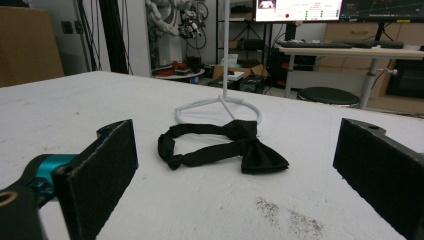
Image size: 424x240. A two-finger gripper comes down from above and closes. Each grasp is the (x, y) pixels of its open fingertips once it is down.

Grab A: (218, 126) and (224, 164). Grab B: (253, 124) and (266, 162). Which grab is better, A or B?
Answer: A

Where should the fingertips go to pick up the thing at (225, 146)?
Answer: [[197, 122], [212, 143]]

